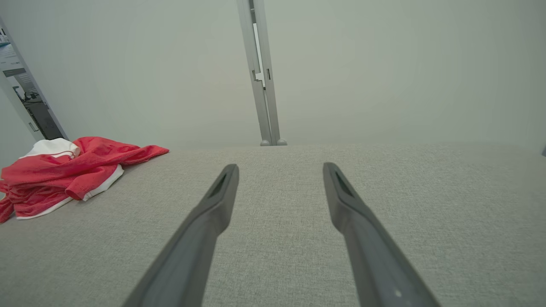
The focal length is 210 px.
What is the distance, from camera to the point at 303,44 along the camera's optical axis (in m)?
0.643

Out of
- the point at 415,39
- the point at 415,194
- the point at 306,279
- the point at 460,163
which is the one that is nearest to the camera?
the point at 306,279

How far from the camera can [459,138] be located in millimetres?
686

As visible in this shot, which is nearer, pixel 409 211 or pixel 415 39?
pixel 409 211

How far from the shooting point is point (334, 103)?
27.94 inches

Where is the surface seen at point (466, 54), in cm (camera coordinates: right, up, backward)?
(55.3, 28.4, -57.7)

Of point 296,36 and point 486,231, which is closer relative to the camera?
point 486,231

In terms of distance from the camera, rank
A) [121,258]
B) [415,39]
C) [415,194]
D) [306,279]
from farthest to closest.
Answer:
[415,39] > [415,194] > [121,258] > [306,279]

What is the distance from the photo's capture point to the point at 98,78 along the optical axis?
2.688ft

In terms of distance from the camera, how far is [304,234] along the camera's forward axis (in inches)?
9.63

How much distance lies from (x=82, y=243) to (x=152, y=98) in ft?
2.203

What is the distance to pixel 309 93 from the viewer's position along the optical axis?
2.324ft

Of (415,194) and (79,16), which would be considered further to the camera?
(79,16)

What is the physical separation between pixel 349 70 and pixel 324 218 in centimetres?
54.7

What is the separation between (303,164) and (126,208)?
30.3cm

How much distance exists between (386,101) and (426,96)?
0.389ft

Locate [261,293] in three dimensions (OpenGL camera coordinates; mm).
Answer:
(-10, -132, -197)

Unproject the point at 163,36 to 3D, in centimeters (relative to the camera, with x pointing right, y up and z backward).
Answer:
(-37.3, 40.2, -70.5)

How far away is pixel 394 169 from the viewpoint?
0.336 m

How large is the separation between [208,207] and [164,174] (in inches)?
15.24

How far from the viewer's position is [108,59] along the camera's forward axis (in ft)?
2.541

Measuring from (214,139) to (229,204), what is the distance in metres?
0.804

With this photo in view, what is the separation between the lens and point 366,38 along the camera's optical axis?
605 mm
